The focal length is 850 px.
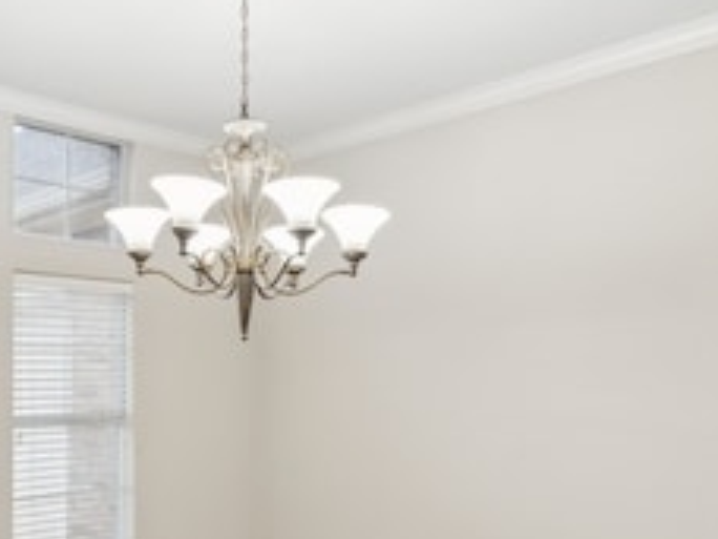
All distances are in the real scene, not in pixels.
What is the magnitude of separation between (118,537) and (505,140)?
290 centimetres

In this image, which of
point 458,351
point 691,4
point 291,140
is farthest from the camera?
point 291,140

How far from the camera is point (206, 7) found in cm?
337

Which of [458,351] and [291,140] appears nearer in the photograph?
[458,351]

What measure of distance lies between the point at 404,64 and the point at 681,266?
1481 mm

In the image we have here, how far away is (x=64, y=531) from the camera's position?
417 cm

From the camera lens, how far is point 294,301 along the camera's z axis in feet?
16.9

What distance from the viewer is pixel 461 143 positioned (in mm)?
4502

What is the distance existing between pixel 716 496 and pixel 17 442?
3.17 metres

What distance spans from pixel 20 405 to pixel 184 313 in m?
1.14

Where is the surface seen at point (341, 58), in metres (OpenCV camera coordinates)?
(-0.11, -0.91, 3.95)

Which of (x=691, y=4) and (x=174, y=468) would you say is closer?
(x=691, y=4)

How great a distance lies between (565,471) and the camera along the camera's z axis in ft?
12.8

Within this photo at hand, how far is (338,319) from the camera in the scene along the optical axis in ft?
16.1

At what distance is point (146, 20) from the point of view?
3.44 meters

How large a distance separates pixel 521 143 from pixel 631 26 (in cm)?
73

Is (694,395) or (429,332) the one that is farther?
(429,332)

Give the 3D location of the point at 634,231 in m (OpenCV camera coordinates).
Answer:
(1.14, -0.13, 3.85)

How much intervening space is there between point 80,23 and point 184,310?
6.21ft

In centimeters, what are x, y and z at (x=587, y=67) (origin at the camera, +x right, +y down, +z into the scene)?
(96, -85, 403)

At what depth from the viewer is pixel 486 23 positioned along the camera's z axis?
3645mm

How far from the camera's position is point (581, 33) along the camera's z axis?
378 centimetres

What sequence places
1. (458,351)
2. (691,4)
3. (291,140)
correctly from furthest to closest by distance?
(291,140) > (458,351) > (691,4)
